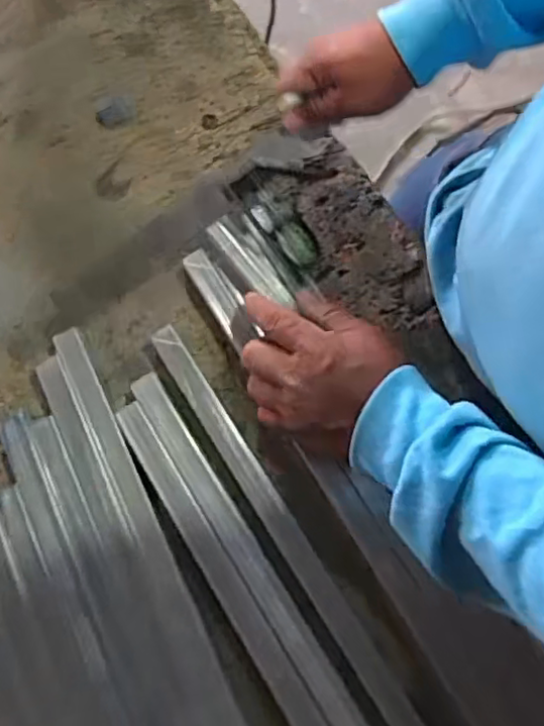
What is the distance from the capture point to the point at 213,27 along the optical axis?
0.55 metres

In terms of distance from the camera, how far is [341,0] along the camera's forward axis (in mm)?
1320

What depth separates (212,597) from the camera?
50.4 centimetres

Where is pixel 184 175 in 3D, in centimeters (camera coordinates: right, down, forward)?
(-7.8, -17.2, 53.9)

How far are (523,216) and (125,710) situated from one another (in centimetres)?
40.7

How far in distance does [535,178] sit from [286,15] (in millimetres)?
1217

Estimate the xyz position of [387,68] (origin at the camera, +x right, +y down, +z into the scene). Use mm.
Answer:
(80, -206, 400)

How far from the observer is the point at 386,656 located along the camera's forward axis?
0.50 meters

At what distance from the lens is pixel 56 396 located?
0.51 meters

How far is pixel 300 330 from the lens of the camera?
445mm

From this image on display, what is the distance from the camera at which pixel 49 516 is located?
50.9cm

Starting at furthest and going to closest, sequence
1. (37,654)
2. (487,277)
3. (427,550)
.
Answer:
(37,654)
(427,550)
(487,277)

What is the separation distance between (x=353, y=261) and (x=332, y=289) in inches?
1.20

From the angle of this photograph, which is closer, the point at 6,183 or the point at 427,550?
the point at 427,550

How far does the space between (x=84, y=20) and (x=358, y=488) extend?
476 mm

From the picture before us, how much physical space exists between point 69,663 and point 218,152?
39.2 cm

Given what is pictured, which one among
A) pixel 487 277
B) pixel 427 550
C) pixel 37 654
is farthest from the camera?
pixel 37 654

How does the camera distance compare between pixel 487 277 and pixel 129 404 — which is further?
pixel 129 404

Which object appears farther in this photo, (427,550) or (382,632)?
(382,632)

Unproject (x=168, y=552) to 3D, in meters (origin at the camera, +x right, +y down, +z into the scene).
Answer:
(-0.075, 0.122, 0.507)

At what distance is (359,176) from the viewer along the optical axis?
1.788ft

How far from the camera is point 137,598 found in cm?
50.1

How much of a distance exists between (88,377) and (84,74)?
0.28m
